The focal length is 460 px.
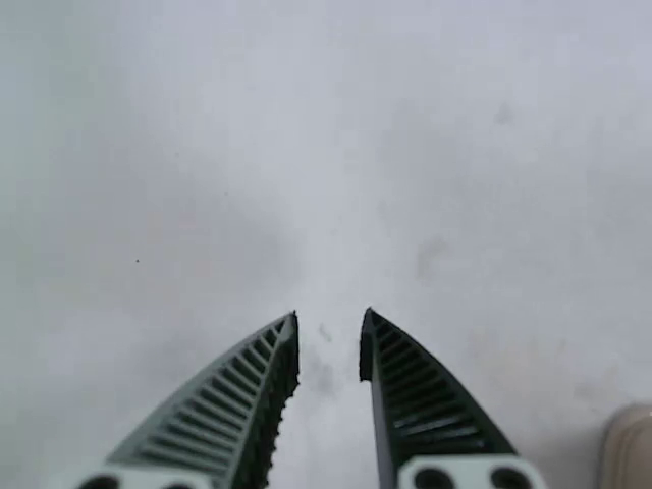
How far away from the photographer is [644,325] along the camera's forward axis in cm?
18.1

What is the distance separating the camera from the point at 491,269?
176mm

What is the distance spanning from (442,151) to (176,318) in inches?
4.58

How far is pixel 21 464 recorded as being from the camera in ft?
0.536

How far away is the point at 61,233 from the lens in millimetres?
165

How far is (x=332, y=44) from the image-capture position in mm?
174

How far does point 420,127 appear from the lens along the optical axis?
176 millimetres

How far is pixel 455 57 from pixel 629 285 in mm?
111

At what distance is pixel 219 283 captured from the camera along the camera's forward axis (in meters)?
0.169

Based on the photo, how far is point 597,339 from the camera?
17.9cm

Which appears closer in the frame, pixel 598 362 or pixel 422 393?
pixel 422 393

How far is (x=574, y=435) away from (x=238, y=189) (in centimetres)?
15.6

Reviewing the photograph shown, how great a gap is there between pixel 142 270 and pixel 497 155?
0.139 meters

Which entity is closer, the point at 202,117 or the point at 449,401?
the point at 449,401

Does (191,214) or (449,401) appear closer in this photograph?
(449,401)

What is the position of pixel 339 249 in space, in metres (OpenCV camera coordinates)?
(0.009, 0.004, 0.172)

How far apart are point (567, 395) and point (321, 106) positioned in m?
0.144

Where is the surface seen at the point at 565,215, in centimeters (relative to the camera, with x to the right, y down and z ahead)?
(9.6, -0.9, 17.9)

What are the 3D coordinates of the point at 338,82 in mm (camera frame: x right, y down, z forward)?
(9, -59, 174)

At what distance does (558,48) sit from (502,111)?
0.034 m

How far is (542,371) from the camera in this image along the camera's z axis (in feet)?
0.578
